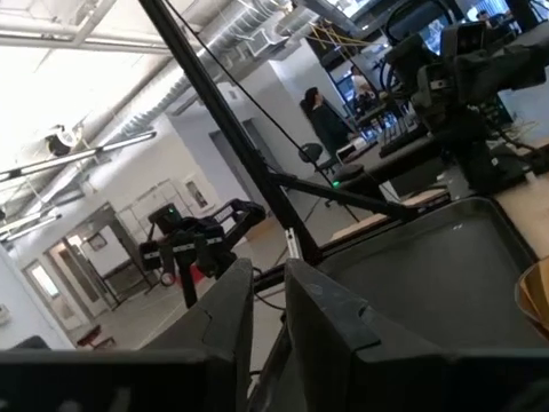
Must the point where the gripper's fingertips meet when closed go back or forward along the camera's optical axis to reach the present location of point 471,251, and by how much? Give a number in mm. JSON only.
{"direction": "forward", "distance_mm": 459}

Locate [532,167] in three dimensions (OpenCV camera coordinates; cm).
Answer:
(43.2, -6.4, 66.6)

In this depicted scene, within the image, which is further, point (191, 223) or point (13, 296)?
point (13, 296)

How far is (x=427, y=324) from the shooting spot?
46.5cm

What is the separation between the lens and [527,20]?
4.366 ft

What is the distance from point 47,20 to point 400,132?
2.912 meters

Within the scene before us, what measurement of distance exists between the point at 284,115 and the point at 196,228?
4721 mm

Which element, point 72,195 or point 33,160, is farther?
point 72,195

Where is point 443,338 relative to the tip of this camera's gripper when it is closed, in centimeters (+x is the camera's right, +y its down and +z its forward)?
(18.5, 12.6, 31.6)

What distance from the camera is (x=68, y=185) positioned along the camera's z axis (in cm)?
516.7

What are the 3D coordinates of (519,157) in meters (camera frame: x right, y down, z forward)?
(0.430, -0.086, 0.696)

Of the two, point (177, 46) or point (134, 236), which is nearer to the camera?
point (177, 46)

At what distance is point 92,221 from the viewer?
521.3cm

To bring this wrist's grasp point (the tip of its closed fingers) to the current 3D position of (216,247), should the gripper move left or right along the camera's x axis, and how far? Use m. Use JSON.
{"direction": "left", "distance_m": 0.155}

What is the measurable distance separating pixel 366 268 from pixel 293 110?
496.4 centimetres

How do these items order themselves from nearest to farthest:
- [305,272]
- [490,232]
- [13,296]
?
[305,272] → [490,232] → [13,296]

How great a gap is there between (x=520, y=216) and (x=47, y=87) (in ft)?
13.629

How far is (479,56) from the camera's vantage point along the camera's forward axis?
543 mm

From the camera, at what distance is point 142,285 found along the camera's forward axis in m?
5.282

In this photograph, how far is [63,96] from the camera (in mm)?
3829

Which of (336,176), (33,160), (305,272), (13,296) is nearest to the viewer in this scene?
(305,272)

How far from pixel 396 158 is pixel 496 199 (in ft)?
1.578

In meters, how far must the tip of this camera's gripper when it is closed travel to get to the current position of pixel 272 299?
0.846

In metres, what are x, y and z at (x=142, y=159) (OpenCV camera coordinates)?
(-1.945, -0.681, 5.282)

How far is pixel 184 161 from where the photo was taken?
5287 mm

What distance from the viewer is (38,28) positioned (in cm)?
258.4
